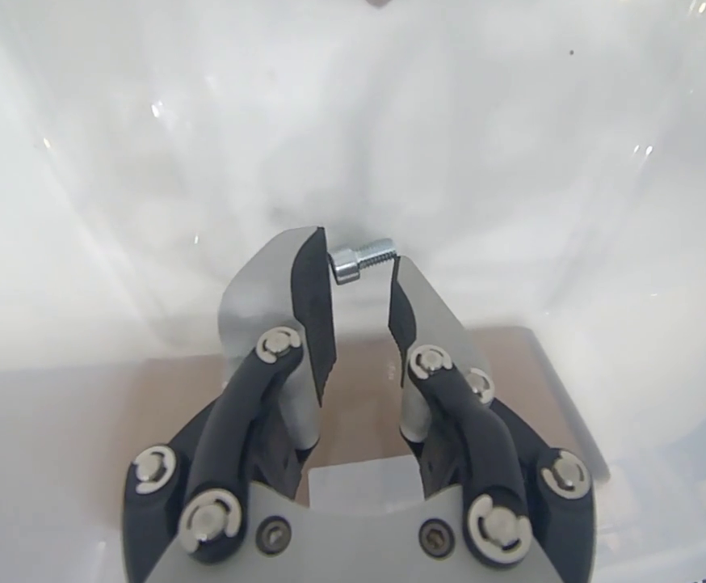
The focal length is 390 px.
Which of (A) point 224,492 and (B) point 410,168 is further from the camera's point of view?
(B) point 410,168

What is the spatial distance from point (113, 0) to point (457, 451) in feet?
0.369

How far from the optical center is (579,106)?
106 mm

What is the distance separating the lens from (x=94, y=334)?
13.7cm

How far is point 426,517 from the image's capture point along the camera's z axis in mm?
64

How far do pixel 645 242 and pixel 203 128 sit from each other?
0.171 m

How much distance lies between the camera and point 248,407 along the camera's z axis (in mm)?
80

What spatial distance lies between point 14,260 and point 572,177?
177mm

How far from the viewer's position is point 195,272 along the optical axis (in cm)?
12.6

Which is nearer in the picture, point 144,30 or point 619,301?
point 144,30

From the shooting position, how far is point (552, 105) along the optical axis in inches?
4.09

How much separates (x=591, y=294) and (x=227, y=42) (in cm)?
17.6

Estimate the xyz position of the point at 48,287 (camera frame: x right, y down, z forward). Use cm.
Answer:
(-9.9, -0.1, 11.9)

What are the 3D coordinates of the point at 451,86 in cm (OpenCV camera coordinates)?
(2.5, -5.2, 9.5)

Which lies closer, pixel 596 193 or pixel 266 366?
pixel 266 366

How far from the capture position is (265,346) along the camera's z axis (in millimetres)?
93

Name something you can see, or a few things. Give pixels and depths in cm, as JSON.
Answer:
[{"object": "small bolt", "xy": [354, 263], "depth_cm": 12.7}]

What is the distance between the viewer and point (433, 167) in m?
0.112
